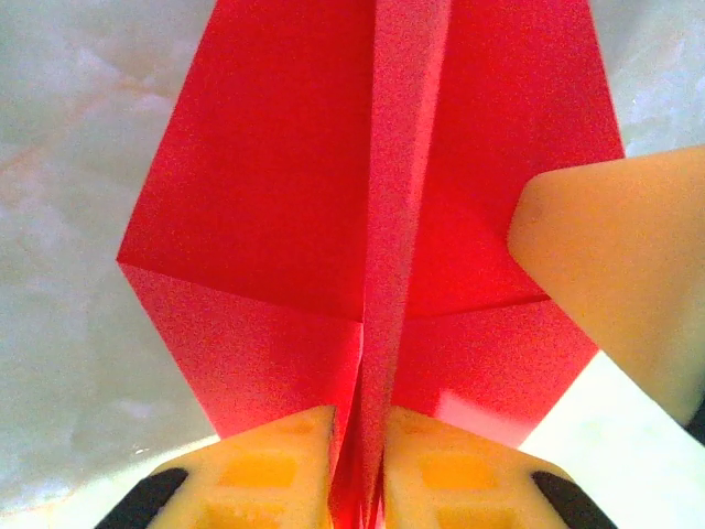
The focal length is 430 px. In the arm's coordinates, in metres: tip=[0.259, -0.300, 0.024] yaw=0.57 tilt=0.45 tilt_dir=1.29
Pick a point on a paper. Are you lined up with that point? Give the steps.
Paper: at (314, 245)
Spot straight below the gripper: (347, 384)
Gap right in the image: about -0.007 m
Gap up in the image: about 0.033 m
Image right, in the arm's axes = (cos(yaw), sin(yaw)) = (cos(0.57), sin(0.57)) = (0.842, 0.540)
Image up, in the arm's axes = (-sin(yaw), cos(yaw)) = (-0.540, 0.842)
Move = gap right * image right + gap up * image up = -0.007 * (0.842, 0.540) + 0.033 * (-0.540, 0.842) = (-0.024, 0.024) m
Goal = tip + move = (0.259, -0.300) + (-0.024, 0.024) = (0.235, -0.276) m
Distance to move = sqrt((-0.024)^2 + 0.024^2) = 0.034 m
Lined up (within 0.02 m)? 0.034 >= 0.02, so no
